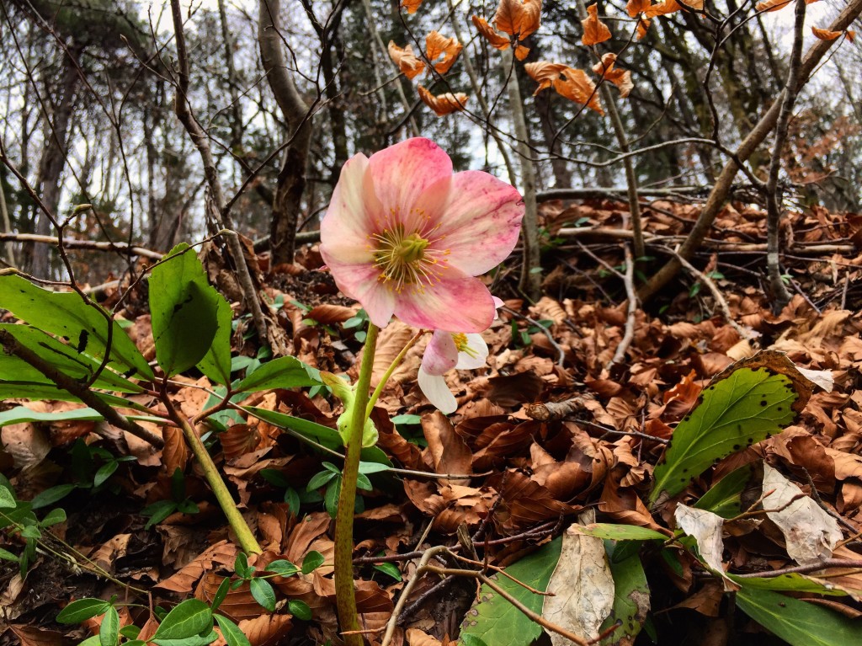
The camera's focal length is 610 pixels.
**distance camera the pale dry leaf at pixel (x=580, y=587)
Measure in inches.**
Its depth is about 9.8 inches.

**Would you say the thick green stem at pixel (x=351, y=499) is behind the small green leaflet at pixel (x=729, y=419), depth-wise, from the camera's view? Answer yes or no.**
No.

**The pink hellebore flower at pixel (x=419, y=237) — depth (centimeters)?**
It's about 22.4 centimeters away.

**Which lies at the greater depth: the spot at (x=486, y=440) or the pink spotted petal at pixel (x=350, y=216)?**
The spot at (x=486, y=440), it's more distant.

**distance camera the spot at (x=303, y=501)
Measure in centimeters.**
Its depth is about 32.6 centimeters.

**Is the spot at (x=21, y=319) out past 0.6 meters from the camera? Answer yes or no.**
No.

